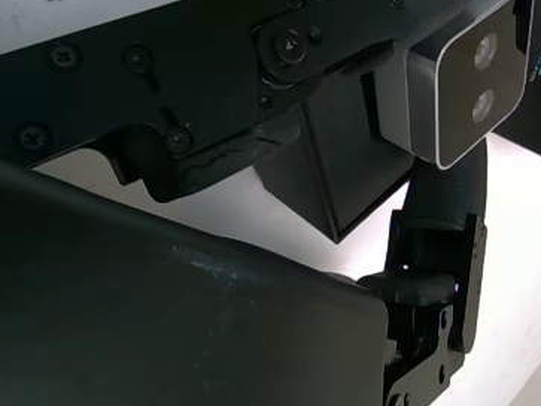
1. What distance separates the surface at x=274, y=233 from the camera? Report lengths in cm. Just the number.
21.7
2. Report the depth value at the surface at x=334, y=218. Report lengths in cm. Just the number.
17.3
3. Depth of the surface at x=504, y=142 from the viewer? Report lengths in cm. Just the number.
31.5
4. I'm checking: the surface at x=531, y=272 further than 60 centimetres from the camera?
no
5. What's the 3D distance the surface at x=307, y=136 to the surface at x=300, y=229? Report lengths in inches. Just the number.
3.2
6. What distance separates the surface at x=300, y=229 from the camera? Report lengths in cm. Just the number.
22.5
